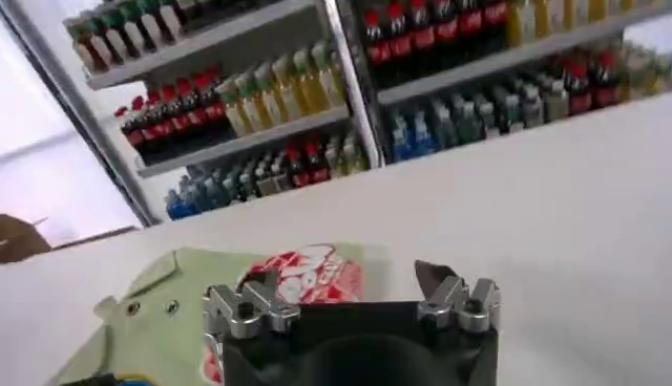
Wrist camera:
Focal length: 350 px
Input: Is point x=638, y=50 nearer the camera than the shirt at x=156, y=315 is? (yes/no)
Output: no
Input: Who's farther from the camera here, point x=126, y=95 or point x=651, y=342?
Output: point x=126, y=95
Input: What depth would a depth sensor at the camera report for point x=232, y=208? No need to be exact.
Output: 0.58 m
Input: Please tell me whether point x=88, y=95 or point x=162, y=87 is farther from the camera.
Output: point x=88, y=95
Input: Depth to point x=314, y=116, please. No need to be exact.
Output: 1.19 m
